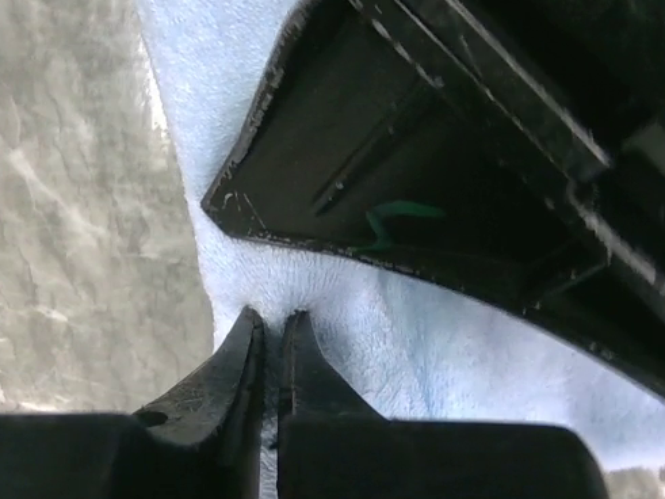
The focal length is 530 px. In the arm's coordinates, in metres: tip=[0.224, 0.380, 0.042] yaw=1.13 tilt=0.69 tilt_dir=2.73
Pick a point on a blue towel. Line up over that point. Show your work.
Blue towel: at (424, 351)
Where the gripper would land: (283, 293)
Error right in the picture: about 0.047 m
Error up in the picture: about -0.018 m
Picture right, in the arm's axes = (cos(yaw), sin(yaw)) = (cos(1.13), sin(1.13)) = (0.427, 0.904)
Picture up, in the arm's axes = (-sin(yaw), cos(yaw)) = (-0.904, 0.427)
Move = error right * picture right + error up * picture up = 0.047 * (0.427, 0.904) + (-0.018) * (-0.904, 0.427) = (0.036, 0.035) m
Goal = tip + move = (0.224, 0.380) + (0.036, 0.035) = (0.260, 0.415) m
Length of the move = sqrt(0.036^2 + 0.035^2) = 0.050 m
Lined up to begin with (within 0.02 m)? 0.050 >= 0.02, so no
